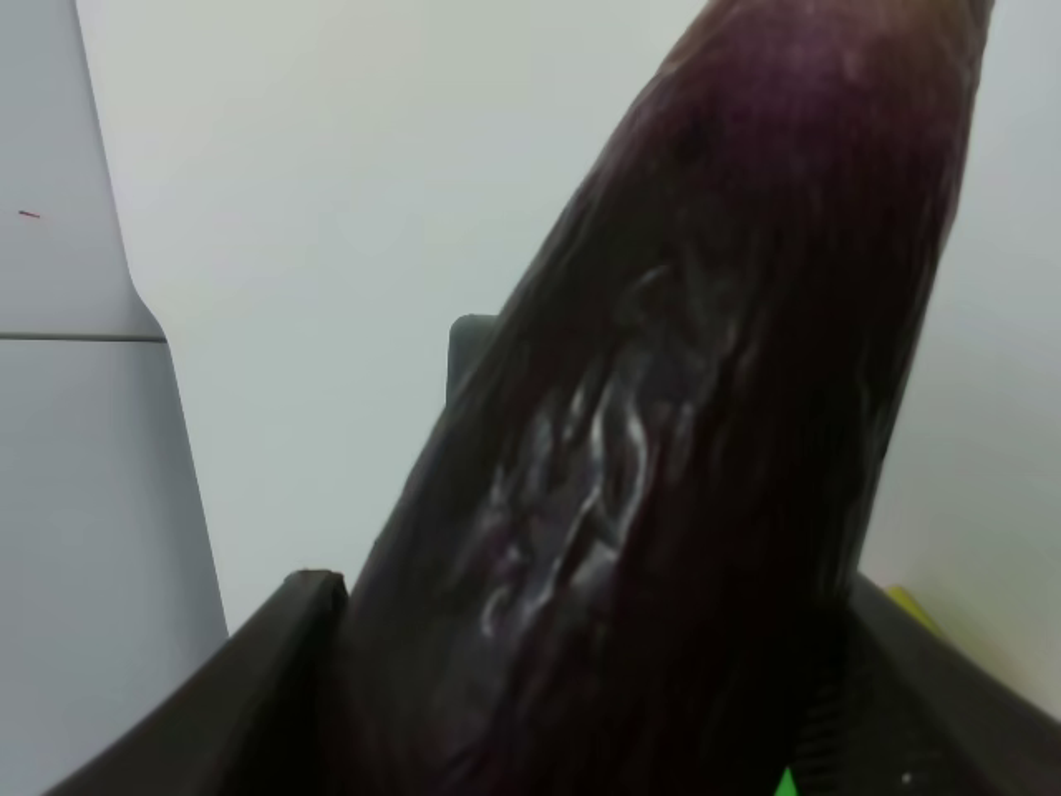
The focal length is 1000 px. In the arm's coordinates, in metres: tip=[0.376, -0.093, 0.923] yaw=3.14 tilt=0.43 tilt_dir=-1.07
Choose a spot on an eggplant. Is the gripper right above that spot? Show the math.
Eggplant: pixel (614, 559)
Where the gripper would land: (565, 660)
Offset right in the image ≈ 0.011 m
Offset up in the image ≈ 0.019 m
Image right, in the arm's axes = (cos(yaw), sin(yaw)) = (cos(3.14), sin(3.14)) = (-1.000, 0.002)
Image up, in the arm's axes = (-sin(yaw), cos(yaw)) = (-0.002, -1.000)
Move = offset right × image right + offset up × image up = 0.011 × (-1.000, 0.002) + 0.019 × (-0.002, -1.000) = (-0.011, -0.019) m
Target = tip + move = (0.376, -0.093) + (-0.011, -0.019) = (0.365, -0.112) m
Distance to move = √((-0.011)² + (-0.019)²) = 0.022 m
Lined up (within 0.02 m)? 0.022 ≥ 0.02, so no
